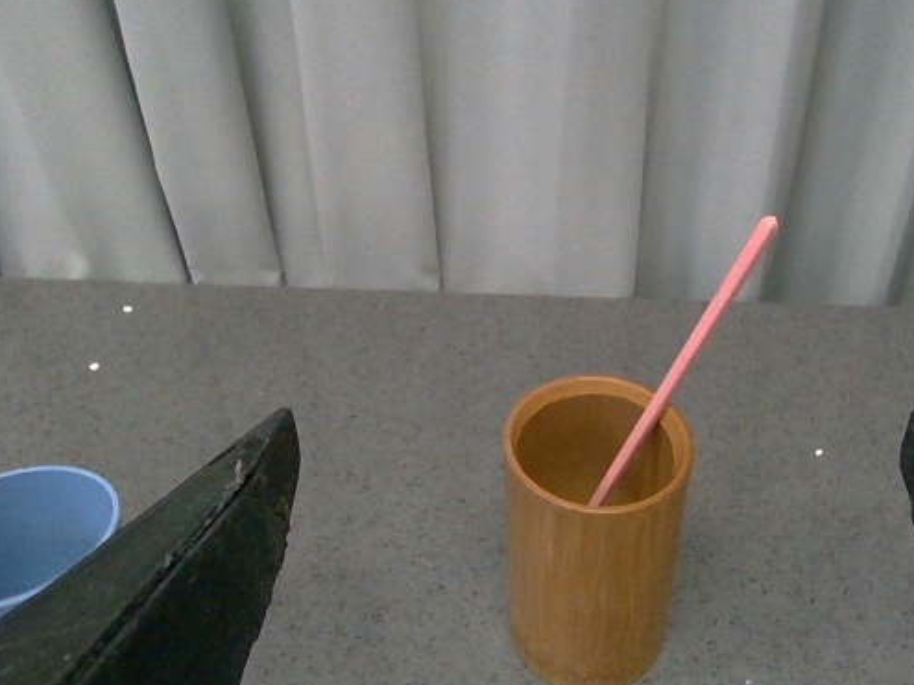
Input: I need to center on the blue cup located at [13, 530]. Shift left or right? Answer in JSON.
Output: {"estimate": "left"}
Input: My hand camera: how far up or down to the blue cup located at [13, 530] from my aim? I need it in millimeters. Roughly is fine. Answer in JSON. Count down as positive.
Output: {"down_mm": 188}
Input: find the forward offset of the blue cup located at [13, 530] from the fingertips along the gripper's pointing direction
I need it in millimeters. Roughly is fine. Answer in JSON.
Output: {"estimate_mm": 138}
